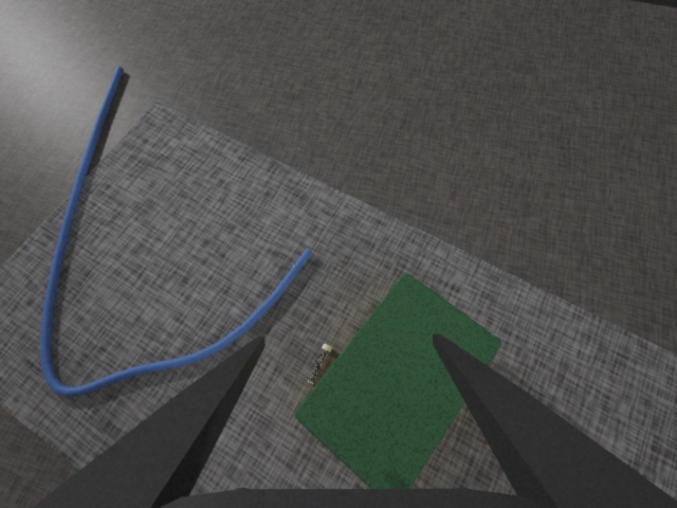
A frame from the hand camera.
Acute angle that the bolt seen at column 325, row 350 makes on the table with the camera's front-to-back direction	31°
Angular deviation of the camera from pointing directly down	21°
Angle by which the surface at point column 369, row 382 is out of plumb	90°
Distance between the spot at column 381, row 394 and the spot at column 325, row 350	5 cm
